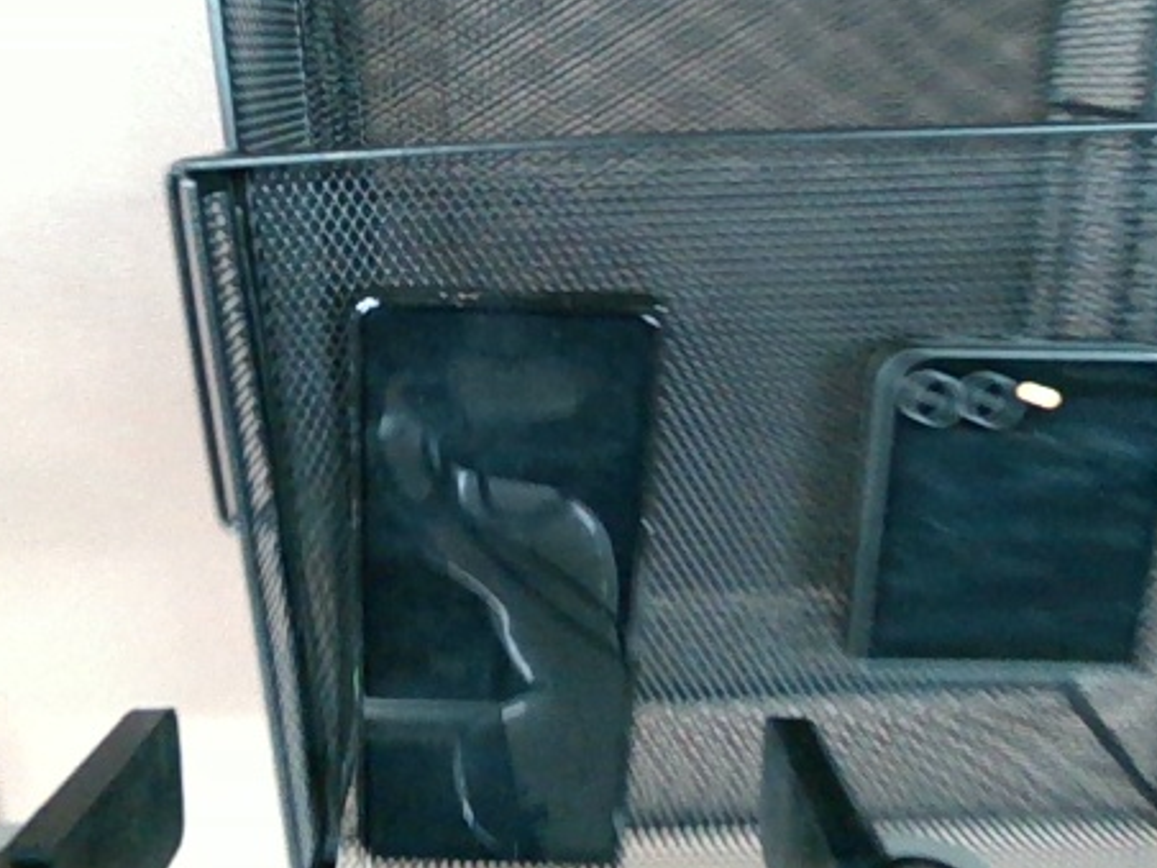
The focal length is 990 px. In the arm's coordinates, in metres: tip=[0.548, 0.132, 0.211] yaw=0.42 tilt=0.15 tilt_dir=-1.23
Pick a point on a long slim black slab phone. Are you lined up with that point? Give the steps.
Long slim black slab phone: pixel (502, 531)
Going straight down, the gripper lands at: (501, 545)
Offset right in the picture ≈ 0.001 m
Offset up in the picture ≈ 0.004 m
Picture right, in the arm's axes = (cos(yaw), sin(yaw)) = (cos(0.42), sin(0.42)) = (0.913, 0.408)
Picture up, in the arm's axes = (-sin(yaw), cos(yaw)) = (-0.408, 0.913)
Move = offset right × picture right + offset up × picture up = 0.001 × (0.913, 0.408) + 0.004 × (-0.408, 0.913) = (-0.001, 0.004) m
Target = tip + move = (0.548, 0.132) + (-0.001, 0.004) = (0.547, 0.136) m
Distance to move = √((-0.001)² + 0.004²) = 0.004 m
Lined up (within 0.02 m)? 0.004 < 0.02, so yes
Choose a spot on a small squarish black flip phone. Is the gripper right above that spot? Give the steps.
Small squarish black flip phone: pixel (1025, 503)
Going straight down, the gripper lands at: (501, 545)
Offset right in the picture ≈ 0.121 m
Offset up in the picture ≈ 0.012 m
Picture right, in the arm's axes = (cos(yaw), sin(yaw)) = (cos(0.42), sin(0.42)) = (0.913, 0.408)
Picture up, in the arm's axes = (-sin(yaw), cos(yaw)) = (-0.408, 0.913)
Move = offset right × picture right + offset up × picture up = 0.121 × (0.913, 0.408) + 0.012 × (-0.408, 0.913) = (0.106, 0.060) m
Target = tip + move = (0.548, 0.132) + (0.106, 0.060) = (0.654, 0.192) m
Distance to move = √(0.106² + 0.060²) = 0.122 m
Lined up (within 0.02 m)? 0.122 ≥ 0.02, so no
